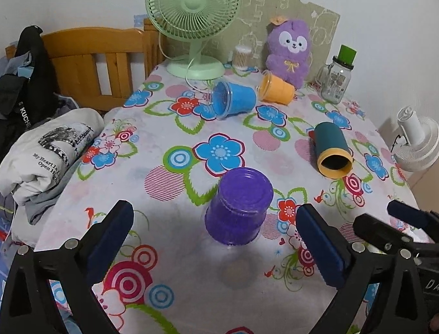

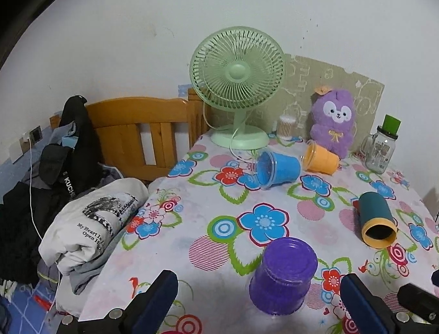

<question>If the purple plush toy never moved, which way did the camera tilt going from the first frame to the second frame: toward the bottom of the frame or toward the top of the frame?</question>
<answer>Toward the top of the frame.</answer>
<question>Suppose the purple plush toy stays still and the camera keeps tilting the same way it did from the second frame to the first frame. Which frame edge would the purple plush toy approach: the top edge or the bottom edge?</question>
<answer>The top edge.</answer>
